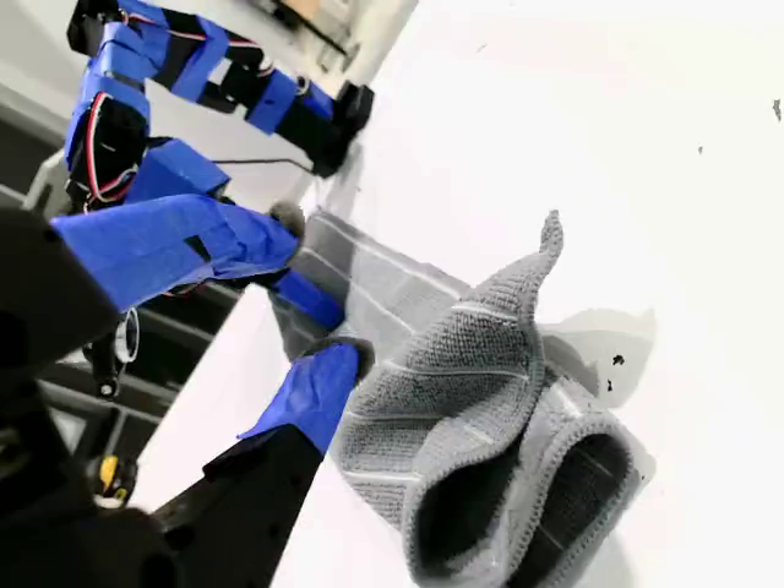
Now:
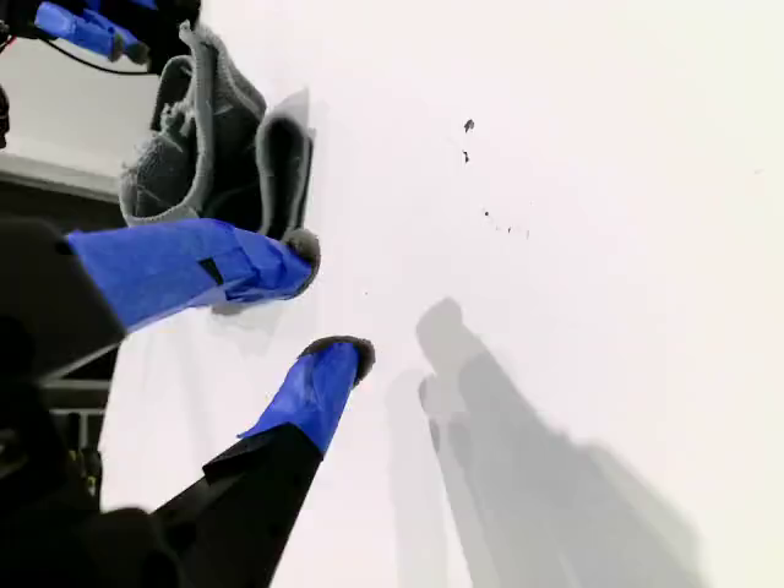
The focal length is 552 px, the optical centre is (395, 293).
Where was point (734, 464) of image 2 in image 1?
out of view
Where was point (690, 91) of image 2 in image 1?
out of view
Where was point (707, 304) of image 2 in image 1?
out of view
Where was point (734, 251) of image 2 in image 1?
out of view
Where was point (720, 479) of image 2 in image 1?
out of view
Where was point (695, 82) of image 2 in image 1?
out of view
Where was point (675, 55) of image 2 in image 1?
out of view
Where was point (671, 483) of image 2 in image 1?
out of view
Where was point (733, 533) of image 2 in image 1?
out of view
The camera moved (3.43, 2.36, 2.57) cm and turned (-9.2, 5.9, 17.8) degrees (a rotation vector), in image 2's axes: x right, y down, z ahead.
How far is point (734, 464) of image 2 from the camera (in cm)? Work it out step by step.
Same point in image 1: out of view, so can't triangulate
Depth by eye ~ 9.4 cm
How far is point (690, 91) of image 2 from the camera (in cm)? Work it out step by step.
Same point in image 1: out of view, so can't triangulate
Depth by eye ~ 11.0 cm
